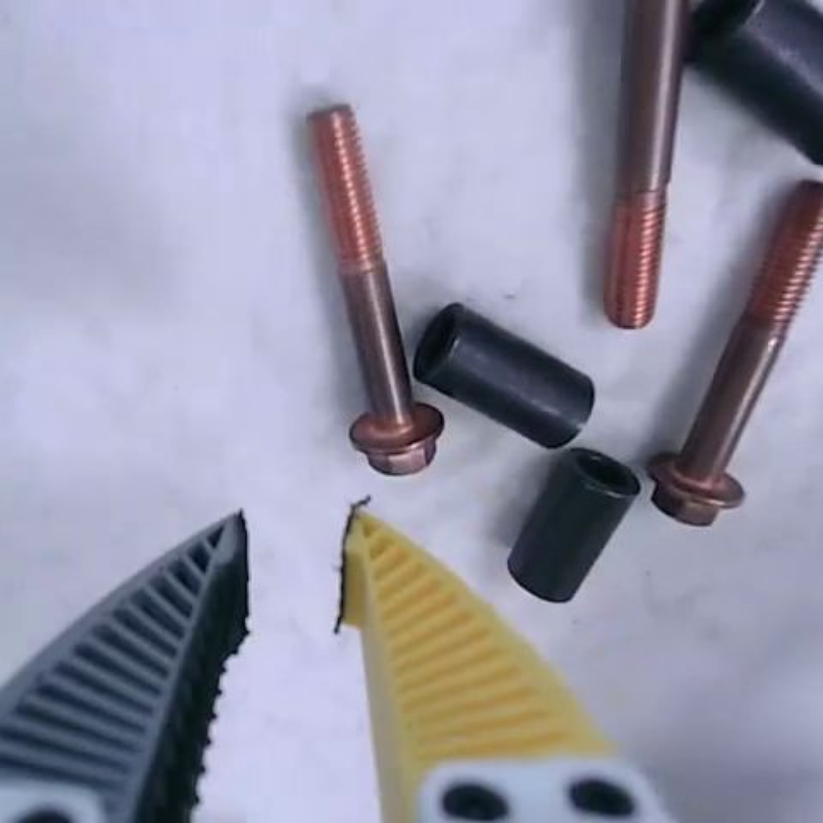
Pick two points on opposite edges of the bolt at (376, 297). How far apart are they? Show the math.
Real size ≈ 7.3 cm
Endpoints: (350, 108), (402, 473)
Size in the image = √((402 - 350)² + (473 - 108)²) = 369 px
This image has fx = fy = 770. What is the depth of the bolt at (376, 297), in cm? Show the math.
Distance from the camera = focal length · real size / size in the image = 770 · 7.3 / 369 = 15.2 cm
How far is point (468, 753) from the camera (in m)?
0.08
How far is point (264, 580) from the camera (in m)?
0.20
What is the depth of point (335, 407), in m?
0.17
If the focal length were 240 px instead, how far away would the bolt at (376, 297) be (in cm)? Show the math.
Distance from the camera = focal length · real size / size in the image = 240 · 7.3 / 369 = 4.7 cm
